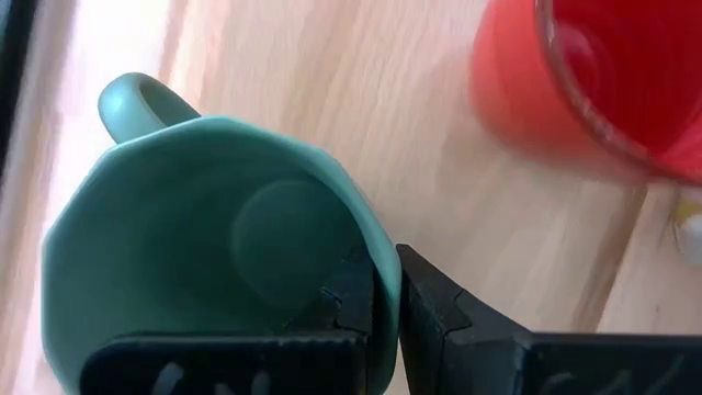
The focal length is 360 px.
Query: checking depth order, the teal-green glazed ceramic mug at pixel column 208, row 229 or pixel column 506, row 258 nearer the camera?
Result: the teal-green glazed ceramic mug at pixel column 208, row 229
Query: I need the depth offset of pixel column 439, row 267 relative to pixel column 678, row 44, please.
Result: approximately 5.3 centimetres
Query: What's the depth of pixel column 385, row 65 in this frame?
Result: approximately 17.6 centimetres
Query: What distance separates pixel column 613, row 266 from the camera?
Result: approximately 21.9 centimetres
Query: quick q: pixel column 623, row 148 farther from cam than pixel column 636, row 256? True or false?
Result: false
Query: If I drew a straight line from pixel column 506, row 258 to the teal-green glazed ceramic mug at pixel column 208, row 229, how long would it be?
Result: approximately 14.1 centimetres
